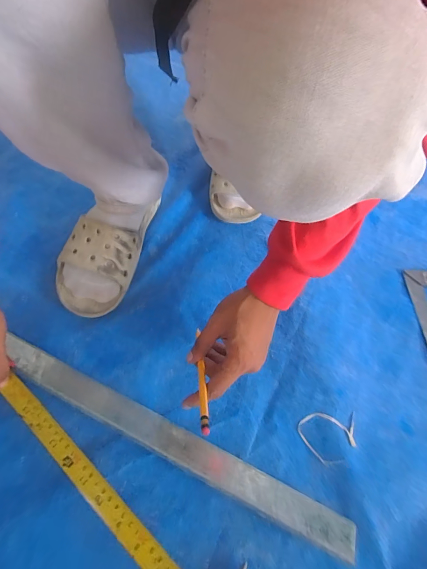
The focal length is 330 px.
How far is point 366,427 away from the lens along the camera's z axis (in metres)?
0.428

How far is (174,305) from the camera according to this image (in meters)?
0.491

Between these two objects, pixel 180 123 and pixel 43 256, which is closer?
pixel 43 256

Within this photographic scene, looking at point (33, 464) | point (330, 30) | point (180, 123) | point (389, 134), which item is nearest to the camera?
point (330, 30)

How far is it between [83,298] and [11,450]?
7.61 inches

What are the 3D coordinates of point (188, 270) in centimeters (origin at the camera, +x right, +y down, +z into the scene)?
(-3.9, -2.4, 52.5)

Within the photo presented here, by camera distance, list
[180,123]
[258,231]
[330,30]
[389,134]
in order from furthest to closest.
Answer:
[180,123] → [258,231] → [389,134] → [330,30]

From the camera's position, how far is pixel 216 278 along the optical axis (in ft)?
1.695

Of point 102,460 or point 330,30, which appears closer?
point 330,30

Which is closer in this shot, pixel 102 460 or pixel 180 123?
pixel 102 460

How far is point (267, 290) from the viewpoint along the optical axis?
0.355m

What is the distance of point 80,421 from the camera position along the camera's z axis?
41.2 centimetres

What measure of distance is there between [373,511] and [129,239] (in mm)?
452

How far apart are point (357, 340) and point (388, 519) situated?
20.5cm

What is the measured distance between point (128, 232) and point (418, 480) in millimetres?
484

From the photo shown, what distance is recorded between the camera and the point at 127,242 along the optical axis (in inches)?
18.81

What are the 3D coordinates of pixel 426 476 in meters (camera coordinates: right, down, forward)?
(0.255, 0.228, 0.416)

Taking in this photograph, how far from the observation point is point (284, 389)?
1.483 ft

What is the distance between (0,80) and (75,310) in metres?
0.326

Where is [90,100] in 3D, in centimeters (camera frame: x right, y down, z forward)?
(-10.1, -15.2, 25.9)

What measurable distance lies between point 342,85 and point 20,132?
235mm

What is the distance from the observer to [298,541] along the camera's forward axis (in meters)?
0.375

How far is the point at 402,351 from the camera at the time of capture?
48.9cm
